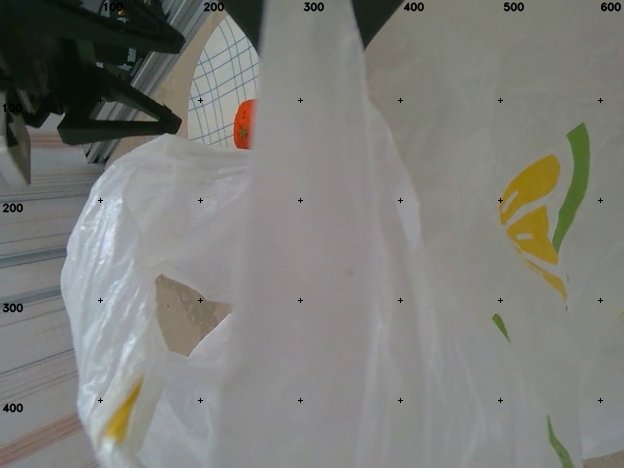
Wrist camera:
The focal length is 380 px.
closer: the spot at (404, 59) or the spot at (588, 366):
The spot at (588, 366)
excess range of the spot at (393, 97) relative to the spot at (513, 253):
4 cm
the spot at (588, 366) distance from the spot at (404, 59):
25 cm
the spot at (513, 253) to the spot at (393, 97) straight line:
15 cm
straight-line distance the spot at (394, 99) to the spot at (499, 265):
15 cm
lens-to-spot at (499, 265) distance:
27 cm
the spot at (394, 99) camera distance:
31 cm
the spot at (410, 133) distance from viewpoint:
30 cm
